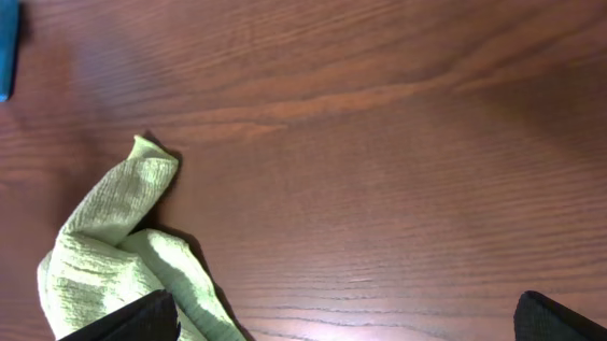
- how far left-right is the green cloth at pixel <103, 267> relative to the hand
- left 20.1 cm
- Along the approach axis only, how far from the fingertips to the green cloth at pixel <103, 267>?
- 16.5 cm
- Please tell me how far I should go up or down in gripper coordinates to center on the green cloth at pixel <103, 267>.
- down 10.8 cm
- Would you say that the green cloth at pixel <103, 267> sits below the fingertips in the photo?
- no
